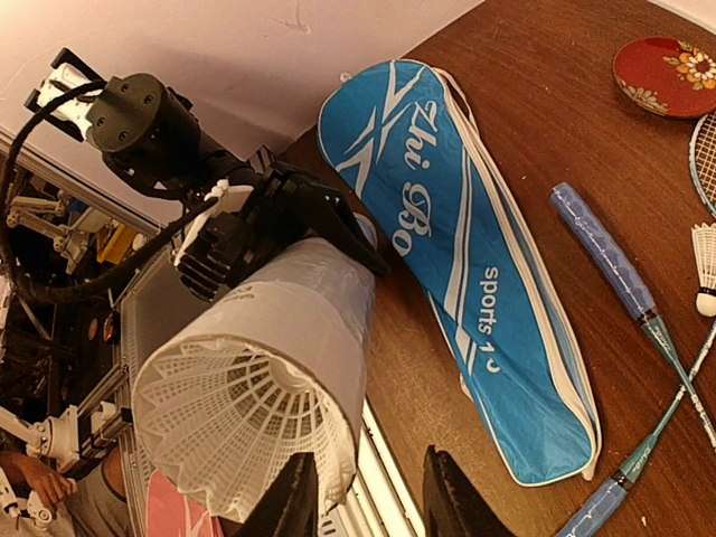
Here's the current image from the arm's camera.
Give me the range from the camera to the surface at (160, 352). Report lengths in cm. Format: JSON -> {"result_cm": 8.5}
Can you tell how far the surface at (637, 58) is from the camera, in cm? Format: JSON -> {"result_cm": 36.0}
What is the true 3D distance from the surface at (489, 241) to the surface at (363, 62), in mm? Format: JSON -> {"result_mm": 480}
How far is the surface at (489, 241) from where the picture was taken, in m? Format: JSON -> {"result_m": 0.392}
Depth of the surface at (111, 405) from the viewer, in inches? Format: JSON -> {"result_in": 26.4}
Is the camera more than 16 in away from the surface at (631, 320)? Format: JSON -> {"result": false}
